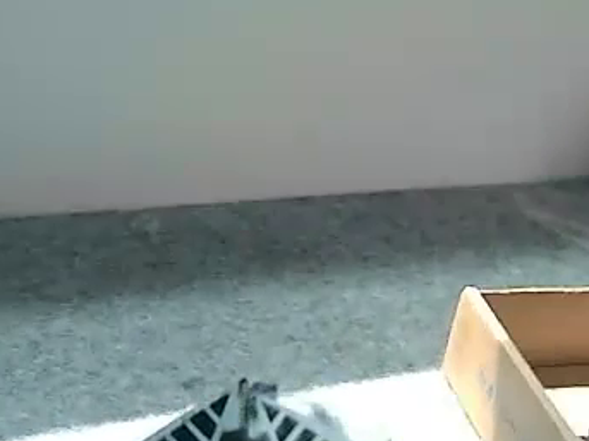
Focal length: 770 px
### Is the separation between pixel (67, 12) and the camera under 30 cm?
no

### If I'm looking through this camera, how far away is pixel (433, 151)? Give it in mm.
around 565 mm

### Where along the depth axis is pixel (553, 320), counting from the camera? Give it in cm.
around 37.5 cm

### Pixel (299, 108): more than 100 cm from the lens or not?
no

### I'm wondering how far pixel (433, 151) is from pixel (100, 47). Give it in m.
around 0.245 m

